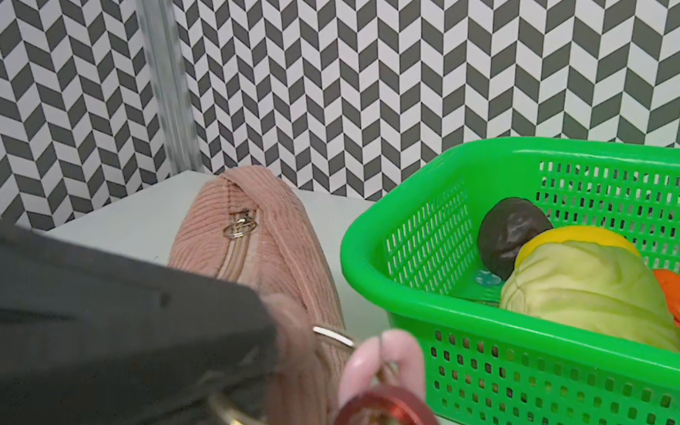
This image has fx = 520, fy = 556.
Need depth of the spot at pixel (330, 22) from the camera. [metres] Just the number. 0.565
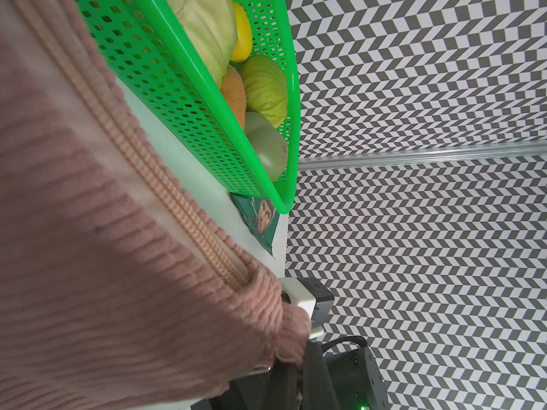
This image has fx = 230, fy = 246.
Need depth of the spot at pixel (307, 193) from the camera. [metres] Just the number. 0.854
